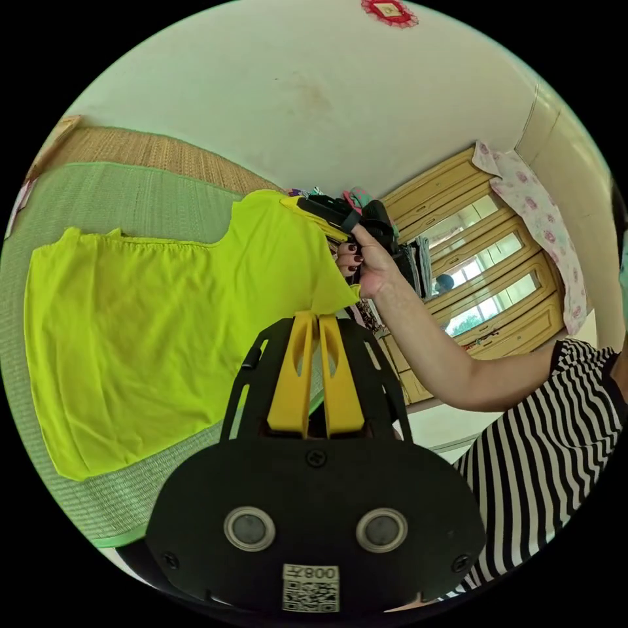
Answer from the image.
Prompt: Please tell me the depth of the spot at (464, 228) as seen from the camera. (in m) A rough figure will do.
Response: The spot at (464, 228) sits about 1.2 metres away.

Prompt: Estimate the distance that separates the spot at (407, 238) and the spot at (464, 228). (in m) A rough figure will do.
Response: 0.6 metres or so.

Prompt: Which has the lower depth value, the spot at (420, 232) or the spot at (392, 443)?
Response: The spot at (392, 443) is closer to the camera.

